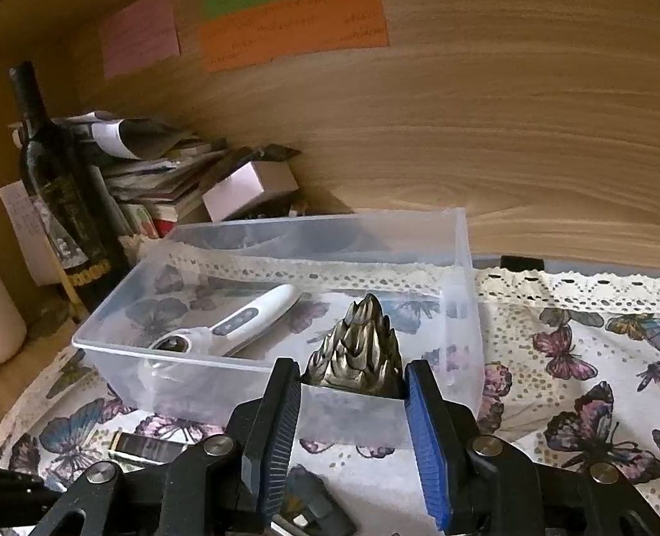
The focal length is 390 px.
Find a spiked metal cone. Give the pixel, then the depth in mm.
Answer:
[356, 358], 116 mm

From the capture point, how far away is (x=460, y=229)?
0.854 ft

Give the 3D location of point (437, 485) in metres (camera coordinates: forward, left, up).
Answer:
(0.070, -0.022, -0.045)

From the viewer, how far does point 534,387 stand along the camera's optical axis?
0.733 ft

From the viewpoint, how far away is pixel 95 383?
0.29 meters

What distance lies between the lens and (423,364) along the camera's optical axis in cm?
11.6

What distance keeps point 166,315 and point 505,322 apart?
0.960 feet

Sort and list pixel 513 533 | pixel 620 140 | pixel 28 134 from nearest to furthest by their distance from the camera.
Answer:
pixel 513 533, pixel 620 140, pixel 28 134

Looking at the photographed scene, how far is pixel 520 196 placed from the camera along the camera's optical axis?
13.27 inches

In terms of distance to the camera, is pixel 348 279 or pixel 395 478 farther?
pixel 348 279

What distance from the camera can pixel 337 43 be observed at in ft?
1.06

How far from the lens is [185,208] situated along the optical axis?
37.8cm

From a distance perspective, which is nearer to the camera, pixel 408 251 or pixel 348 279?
pixel 408 251

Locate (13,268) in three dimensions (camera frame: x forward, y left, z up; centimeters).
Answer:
(39.2, 41.6, 0.3)

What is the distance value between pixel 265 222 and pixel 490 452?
10.94 inches

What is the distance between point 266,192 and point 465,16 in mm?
242

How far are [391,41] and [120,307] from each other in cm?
31.6

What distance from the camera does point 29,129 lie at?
0.951 feet

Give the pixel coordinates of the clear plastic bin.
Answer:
(462, 262)
